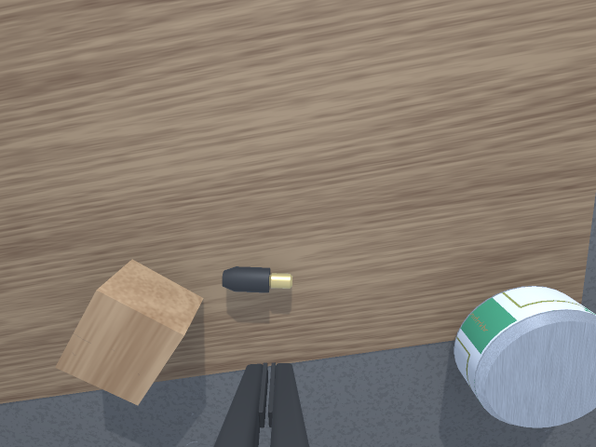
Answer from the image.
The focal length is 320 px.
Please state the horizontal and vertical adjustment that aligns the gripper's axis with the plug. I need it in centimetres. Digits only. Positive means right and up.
-1.3, 0.2
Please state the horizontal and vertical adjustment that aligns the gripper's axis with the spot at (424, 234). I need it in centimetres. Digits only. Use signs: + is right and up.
8.9, 2.4
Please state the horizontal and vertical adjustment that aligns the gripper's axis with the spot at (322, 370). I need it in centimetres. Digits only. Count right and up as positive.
3.0, -7.9
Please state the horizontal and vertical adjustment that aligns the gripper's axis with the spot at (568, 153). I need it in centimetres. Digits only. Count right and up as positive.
16.4, 7.2
